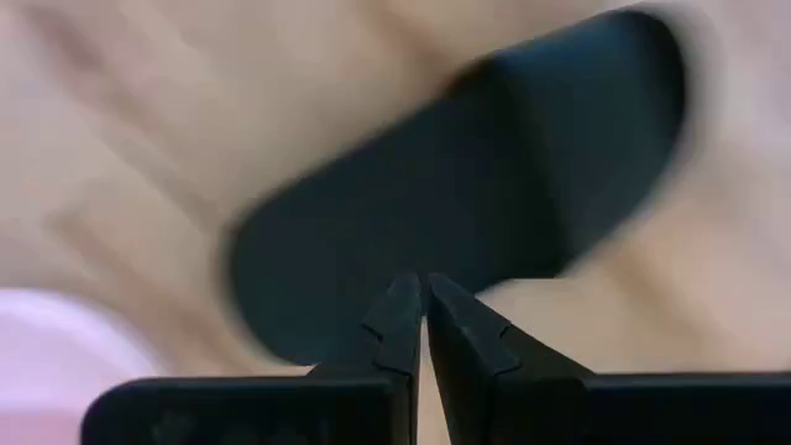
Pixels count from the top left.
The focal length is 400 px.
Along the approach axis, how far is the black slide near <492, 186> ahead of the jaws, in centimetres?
6.9 cm
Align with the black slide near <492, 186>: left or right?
right
